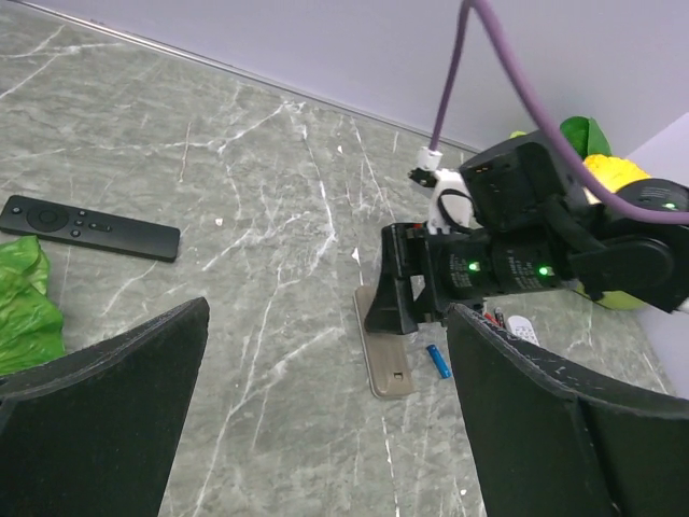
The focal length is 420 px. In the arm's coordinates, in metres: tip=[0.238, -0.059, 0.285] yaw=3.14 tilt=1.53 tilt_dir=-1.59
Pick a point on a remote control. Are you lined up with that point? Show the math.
Remote control: at (60, 223)
Going straight down, the gripper lands at: (189, 460)
Offset right in the picture ≈ -0.163 m
Offset up in the picture ≈ 0.185 m
Picture right, in the arm's axes = (cos(yaw), sin(yaw)) = (cos(3.14), sin(3.14)) = (-1.000, 0.002)
Picture up, in the arm's axes = (-sin(yaw), cos(yaw)) = (-0.002, -1.000)
Move = offset right × picture right + offset up × picture up = -0.163 × (-1.000, 0.002) + 0.185 × (-0.002, -1.000) = (0.163, -0.185) m
New position = tip + move = (0.238, -0.059) + (0.163, -0.185) = (0.401, -0.244) m
Length of the move = √(0.163² + (-0.185)²) = 0.247 m
Lined up (within 0.02 m)? 0.247 ≥ 0.02, so no
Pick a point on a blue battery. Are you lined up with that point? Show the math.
Blue battery: at (434, 352)
Going straight down, the gripper lands at: (189, 460)
Offset right in the picture ≈ 0.259 m
Offset up in the picture ≈ 0.148 m
Picture right, in the arm's axes = (cos(yaw), sin(yaw)) = (cos(3.14), sin(3.14)) = (-1.000, 0.002)
Picture up, in the arm's axes = (-sin(yaw), cos(yaw)) = (-0.002, -1.000)
Move = offset right × picture right + offset up × picture up = 0.259 × (-1.000, 0.002) + 0.148 × (-0.002, -1.000) = (-0.259, -0.147) m
New position = tip + move = (0.238, -0.059) + (-0.259, -0.147) = (-0.021, -0.206) m
Length of the move = √((-0.259)² + (-0.147)²) = 0.298 m
Lined up (within 0.02 m)? 0.298 ≥ 0.02, so no
